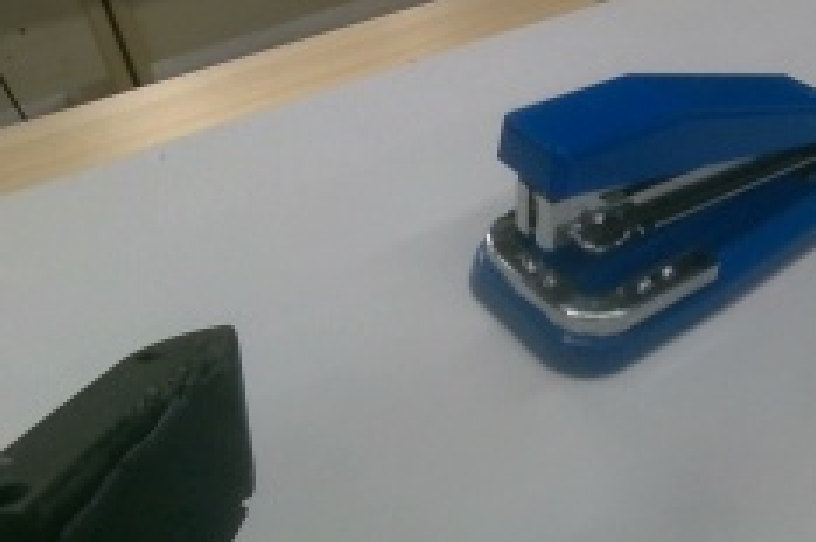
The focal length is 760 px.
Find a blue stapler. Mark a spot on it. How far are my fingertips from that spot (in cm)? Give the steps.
Where the fingertips would meet: pixel (583, 358), depth ≈ 11.4 cm
Blue stapler: pixel (691, 173), depth ≈ 20.9 cm
Ahead = object depth - fingertip depth = 20.9 - 11.4 = 9.5 cm
Right of the fingertips ≈ 3.8 cm
Down from the fingertips ≈ -4.5 cm
Distance = √(ahead² + right² + down²) = √(9.5² + 3.8² + (-4.5)²) = 11.2 cm
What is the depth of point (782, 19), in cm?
35.6
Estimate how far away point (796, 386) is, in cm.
19.0
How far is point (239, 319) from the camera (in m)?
0.21
